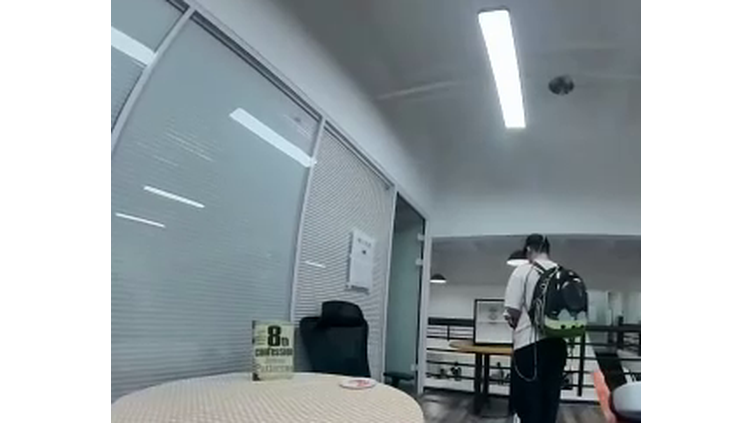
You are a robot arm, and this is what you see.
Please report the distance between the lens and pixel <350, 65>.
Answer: Approximately 7.7ft
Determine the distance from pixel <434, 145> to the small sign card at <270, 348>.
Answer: Approximately 10.6ft
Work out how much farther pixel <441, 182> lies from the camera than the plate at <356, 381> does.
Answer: Approximately 9.1ft
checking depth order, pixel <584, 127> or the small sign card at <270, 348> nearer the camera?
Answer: The small sign card at <270, 348>
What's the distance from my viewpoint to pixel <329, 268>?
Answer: Approximately 6.3ft
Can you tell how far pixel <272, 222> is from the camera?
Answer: Approximately 5.2ft
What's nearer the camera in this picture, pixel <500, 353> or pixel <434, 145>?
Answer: Pixel <500, 353>
